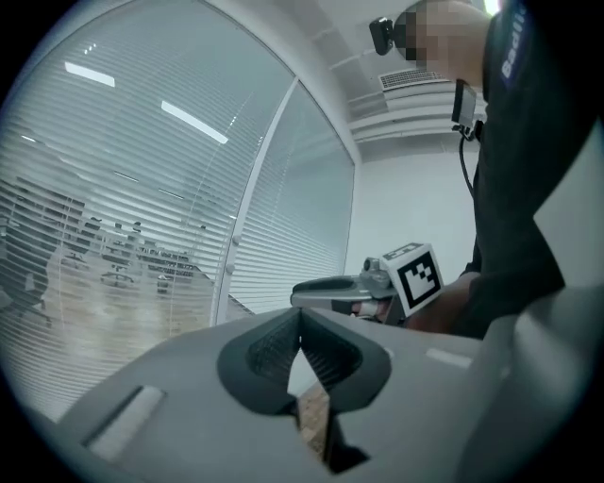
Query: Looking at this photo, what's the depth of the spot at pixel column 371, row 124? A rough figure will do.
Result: 109 cm, roughly.
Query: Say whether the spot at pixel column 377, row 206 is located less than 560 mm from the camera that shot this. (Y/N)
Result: N
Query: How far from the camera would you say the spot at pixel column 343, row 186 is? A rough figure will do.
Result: Roughly 105 cm.
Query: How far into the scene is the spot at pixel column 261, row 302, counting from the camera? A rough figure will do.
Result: About 54 cm from the camera.
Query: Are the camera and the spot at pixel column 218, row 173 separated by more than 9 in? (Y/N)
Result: Y
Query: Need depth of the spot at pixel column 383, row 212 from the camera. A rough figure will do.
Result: Close to 109 cm.
